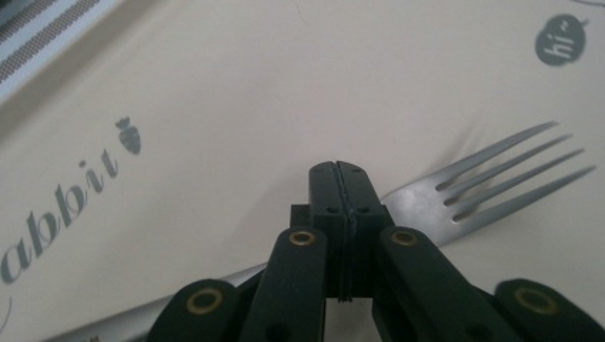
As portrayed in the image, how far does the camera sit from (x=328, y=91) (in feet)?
0.438

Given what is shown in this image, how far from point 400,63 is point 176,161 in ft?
0.345

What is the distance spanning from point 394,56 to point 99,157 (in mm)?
135

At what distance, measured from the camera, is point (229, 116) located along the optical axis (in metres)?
0.132

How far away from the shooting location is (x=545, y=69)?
0.430 feet

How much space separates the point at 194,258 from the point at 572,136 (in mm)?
149

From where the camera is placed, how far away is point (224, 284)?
60 millimetres

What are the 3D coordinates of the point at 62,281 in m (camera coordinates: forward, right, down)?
(0.109, -0.086, 0.040)

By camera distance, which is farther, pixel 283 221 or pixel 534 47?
pixel 534 47

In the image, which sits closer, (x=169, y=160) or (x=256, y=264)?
(x=256, y=264)

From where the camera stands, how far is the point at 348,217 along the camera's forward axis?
0.254 ft

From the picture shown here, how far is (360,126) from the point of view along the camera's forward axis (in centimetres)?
12.6

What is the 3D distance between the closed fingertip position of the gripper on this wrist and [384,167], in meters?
0.024

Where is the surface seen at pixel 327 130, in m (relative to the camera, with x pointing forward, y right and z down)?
(0.126, 0.010, -0.016)

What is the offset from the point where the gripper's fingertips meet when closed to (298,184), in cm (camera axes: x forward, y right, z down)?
(0.4, -1.1, -0.2)

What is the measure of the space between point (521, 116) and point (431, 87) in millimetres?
37

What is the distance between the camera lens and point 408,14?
0.148m

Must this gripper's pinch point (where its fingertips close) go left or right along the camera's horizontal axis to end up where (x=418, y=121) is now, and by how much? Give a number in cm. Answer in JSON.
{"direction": "right", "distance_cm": 3.7}

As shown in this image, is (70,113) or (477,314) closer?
(477,314)

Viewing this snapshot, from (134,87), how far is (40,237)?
71 millimetres

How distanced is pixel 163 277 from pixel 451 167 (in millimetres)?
112

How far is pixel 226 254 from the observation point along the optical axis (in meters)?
0.109

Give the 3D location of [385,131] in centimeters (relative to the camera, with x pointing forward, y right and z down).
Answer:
(12.4, 3.3, -1.6)

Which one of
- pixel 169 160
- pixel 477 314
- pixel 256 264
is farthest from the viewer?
pixel 169 160

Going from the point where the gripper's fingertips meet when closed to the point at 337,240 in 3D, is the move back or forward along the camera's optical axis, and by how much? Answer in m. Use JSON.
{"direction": "back", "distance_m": 0.037}

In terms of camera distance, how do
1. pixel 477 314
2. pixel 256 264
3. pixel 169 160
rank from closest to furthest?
pixel 477 314 < pixel 256 264 < pixel 169 160

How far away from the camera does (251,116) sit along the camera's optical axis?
0.430 feet
